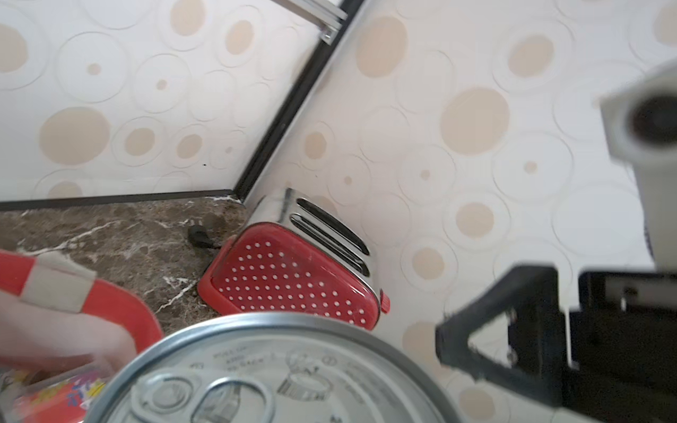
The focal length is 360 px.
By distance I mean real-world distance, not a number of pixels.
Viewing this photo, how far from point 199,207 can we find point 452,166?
502 mm

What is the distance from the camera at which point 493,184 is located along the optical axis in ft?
2.192

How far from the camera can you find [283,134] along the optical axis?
33.50 inches

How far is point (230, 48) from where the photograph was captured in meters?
0.614

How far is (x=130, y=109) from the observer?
543 mm

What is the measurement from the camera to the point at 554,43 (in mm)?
618

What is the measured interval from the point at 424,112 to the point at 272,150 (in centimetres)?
35.5

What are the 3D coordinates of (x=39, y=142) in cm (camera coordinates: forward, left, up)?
(46.1, 44.8, 9.9)

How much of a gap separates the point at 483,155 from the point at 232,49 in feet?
1.540

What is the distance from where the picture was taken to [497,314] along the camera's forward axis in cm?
18.4

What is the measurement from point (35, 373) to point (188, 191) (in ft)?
1.815

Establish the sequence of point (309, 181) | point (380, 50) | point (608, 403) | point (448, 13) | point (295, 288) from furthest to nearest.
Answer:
point (309, 181)
point (380, 50)
point (448, 13)
point (295, 288)
point (608, 403)

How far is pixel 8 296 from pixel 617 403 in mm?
343

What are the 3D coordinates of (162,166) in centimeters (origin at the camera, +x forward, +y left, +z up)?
(67.6, 36.1, 8.6)

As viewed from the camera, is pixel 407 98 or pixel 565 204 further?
pixel 407 98

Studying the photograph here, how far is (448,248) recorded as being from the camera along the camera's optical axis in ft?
2.327

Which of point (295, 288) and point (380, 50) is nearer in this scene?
point (295, 288)

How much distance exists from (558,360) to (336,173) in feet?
2.078

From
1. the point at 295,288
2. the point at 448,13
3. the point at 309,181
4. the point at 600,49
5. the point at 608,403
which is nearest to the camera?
the point at 608,403

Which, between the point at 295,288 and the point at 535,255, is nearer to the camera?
the point at 295,288

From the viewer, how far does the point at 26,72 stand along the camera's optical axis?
1.301ft

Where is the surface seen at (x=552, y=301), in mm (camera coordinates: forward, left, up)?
(202, -104, -42)

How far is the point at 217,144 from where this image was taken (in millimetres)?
759
